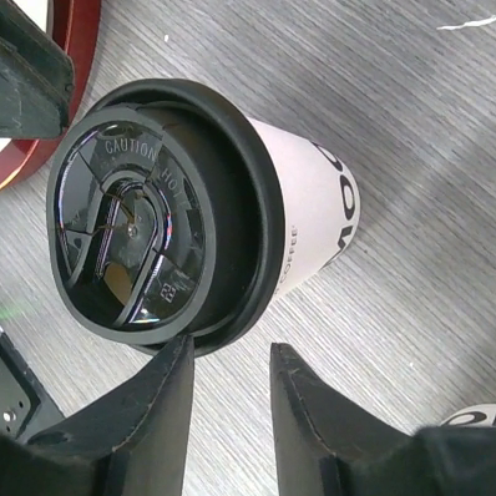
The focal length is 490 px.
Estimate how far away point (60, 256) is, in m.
0.16
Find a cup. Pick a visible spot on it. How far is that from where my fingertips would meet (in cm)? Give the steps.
Where the fingertips would meet: pixel (229, 353), depth ~ 14.9 cm
Cup: pixel (193, 211), depth ~ 13.2 cm
Ahead = object depth - fingertip depth = 13.2 - 14.9 = -1.7 cm
Right of the fingertips ~ -0.9 cm
Down from the fingertips ~ -4.1 cm
Straight-line distance = sqrt(ahead**2 + right**2 + down**2) = sqrt((-1.7)**2 + (-0.9)**2 + (-4.1)**2) = 4.5 cm
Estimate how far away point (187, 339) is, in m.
0.14
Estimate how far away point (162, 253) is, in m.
0.14
